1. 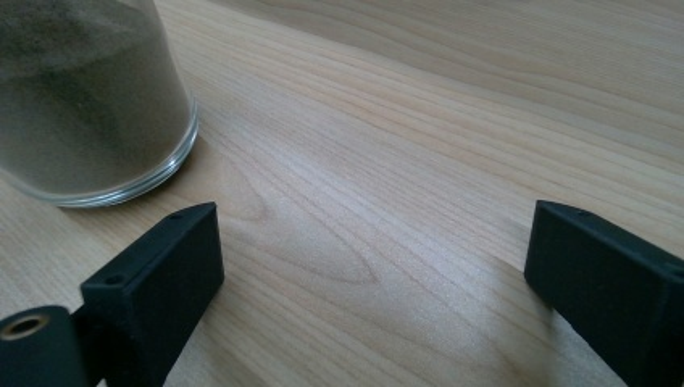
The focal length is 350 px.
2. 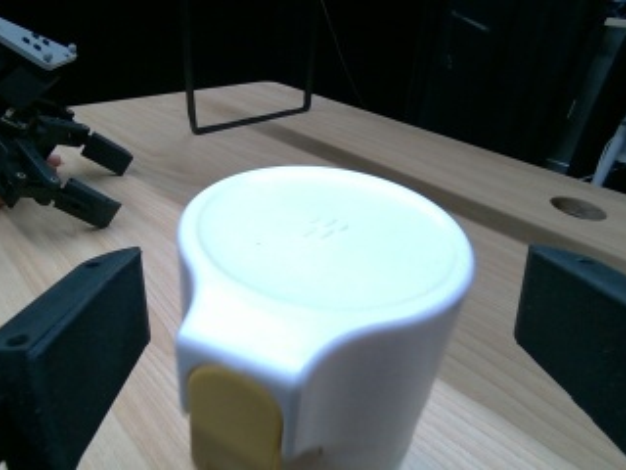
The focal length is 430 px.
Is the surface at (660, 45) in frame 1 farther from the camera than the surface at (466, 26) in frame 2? nope
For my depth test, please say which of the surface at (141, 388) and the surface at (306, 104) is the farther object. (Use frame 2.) the surface at (306, 104)
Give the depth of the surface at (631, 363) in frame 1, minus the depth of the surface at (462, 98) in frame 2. -175.7 centimetres
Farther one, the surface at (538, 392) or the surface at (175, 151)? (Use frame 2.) the surface at (175, 151)
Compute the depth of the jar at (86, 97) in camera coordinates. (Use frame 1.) 8.4 centimetres
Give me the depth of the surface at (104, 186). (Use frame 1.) 10.1 centimetres
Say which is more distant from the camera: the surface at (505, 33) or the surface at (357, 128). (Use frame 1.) the surface at (505, 33)
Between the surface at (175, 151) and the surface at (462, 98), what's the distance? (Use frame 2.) 159.6 centimetres
